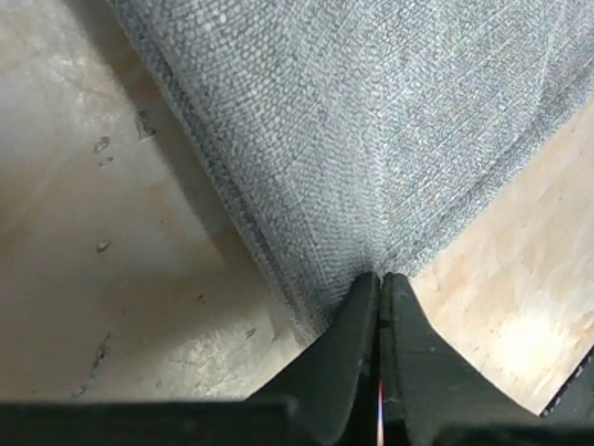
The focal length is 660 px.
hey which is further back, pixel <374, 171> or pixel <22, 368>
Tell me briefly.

Looks like pixel <374, 171>.

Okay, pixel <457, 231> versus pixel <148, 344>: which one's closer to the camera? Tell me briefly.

Pixel <148, 344>, I think.

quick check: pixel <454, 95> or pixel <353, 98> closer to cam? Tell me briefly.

Pixel <353, 98>, by the look of it.

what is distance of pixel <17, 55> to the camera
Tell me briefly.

Roughly 3.3 inches from the viewpoint.

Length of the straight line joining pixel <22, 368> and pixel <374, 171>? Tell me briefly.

Somewhere around 2.8 inches.

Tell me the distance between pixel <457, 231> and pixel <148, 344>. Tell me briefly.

approx 3.4 inches

